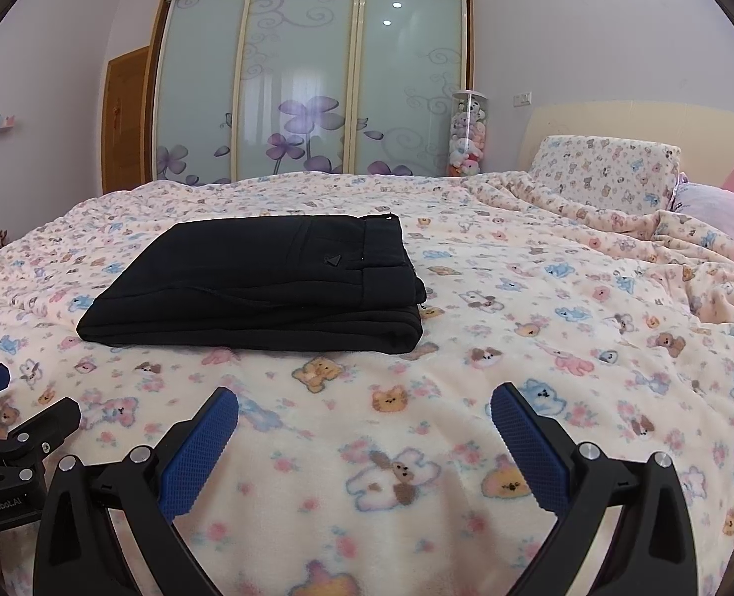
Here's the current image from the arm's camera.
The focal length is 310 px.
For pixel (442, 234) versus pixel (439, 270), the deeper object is pixel (442, 234).
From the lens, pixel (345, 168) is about 213 centimeters away.
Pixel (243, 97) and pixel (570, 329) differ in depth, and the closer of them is pixel (570, 329).
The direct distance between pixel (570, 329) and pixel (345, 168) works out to 216 centimeters.
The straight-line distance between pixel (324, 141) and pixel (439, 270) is 204 centimeters.
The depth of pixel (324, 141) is 202 centimeters.
